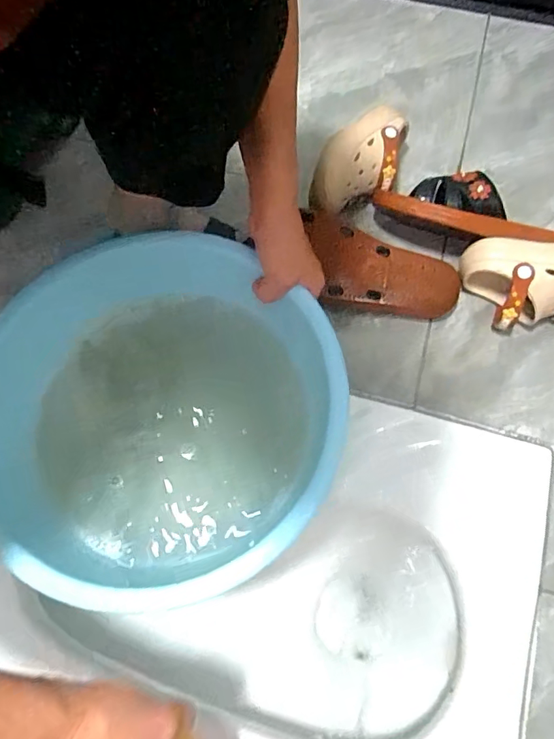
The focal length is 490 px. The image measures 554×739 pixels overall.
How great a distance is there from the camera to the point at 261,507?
18.38 inches

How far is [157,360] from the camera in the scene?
52.4cm

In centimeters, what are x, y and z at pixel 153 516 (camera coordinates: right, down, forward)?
(-11.7, 14.0, 47.7)

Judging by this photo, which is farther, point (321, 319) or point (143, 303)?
point (143, 303)

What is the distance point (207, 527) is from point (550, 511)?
0.340m

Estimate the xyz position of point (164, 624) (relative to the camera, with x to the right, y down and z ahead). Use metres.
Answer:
(-0.125, 0.285, 0.559)

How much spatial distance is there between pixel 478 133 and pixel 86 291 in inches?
21.98

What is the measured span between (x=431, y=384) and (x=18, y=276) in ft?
1.674

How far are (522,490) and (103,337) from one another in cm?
45.8

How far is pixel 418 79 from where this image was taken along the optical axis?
0.719 metres

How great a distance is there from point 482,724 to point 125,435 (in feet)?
1.366

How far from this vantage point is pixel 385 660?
0.571m

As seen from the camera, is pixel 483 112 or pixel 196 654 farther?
pixel 483 112

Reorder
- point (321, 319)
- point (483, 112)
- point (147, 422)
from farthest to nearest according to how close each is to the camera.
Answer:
point (483, 112)
point (147, 422)
point (321, 319)

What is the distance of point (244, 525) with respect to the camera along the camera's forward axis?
46.6 cm

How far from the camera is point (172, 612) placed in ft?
1.870

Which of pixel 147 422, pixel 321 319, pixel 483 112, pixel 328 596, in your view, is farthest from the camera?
pixel 483 112

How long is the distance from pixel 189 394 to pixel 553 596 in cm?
40.4

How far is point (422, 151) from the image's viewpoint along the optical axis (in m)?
0.669

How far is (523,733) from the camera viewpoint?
411mm

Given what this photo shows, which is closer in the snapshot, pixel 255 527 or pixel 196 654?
pixel 255 527

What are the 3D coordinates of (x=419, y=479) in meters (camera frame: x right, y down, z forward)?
(0.150, 0.116, 0.511)

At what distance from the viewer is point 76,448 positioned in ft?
1.596
